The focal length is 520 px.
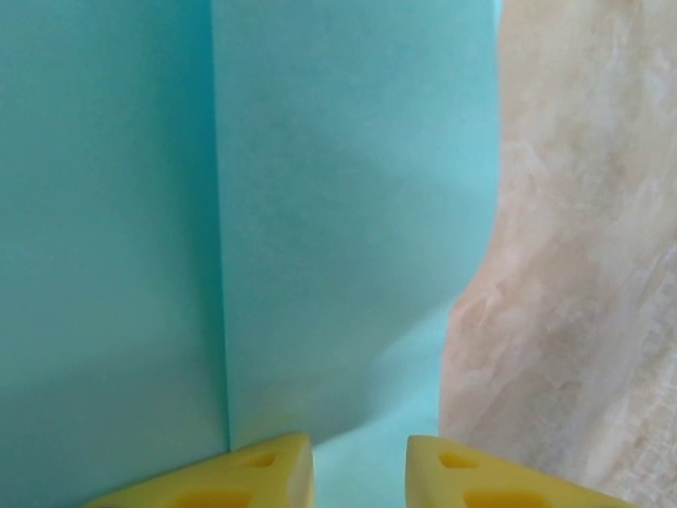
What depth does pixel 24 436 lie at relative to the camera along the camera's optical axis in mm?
61

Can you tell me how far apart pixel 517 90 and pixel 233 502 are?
0.094 meters

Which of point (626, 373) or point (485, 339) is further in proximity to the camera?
point (626, 373)

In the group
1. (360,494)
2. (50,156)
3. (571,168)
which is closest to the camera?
(50,156)

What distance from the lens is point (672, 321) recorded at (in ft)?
0.755

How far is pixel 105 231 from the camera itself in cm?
6.2

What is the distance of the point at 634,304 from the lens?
0.624 feet

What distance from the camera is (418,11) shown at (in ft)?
0.275

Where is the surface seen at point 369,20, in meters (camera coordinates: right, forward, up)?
(0.005, 0.078, 0.035)

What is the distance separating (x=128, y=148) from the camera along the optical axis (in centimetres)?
6.1

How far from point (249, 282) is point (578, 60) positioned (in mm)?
96

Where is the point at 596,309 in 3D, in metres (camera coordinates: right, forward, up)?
(0.085, 0.167, -0.018)

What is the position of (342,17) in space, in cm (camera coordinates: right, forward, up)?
(0.1, 7.5, 3.4)

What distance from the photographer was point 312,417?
9.2 cm

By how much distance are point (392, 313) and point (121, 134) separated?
0.058 metres

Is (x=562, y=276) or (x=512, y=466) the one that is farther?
(x=562, y=276)

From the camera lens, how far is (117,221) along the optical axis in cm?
6.2

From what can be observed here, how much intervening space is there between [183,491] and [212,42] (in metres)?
0.059

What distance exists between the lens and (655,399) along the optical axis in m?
0.247

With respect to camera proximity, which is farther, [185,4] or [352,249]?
[352,249]

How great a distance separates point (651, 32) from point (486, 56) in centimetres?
7.7

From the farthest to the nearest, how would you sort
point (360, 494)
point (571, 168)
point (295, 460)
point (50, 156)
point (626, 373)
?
point (626, 373) → point (571, 168) → point (360, 494) → point (295, 460) → point (50, 156)

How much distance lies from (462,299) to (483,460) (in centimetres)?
4.3
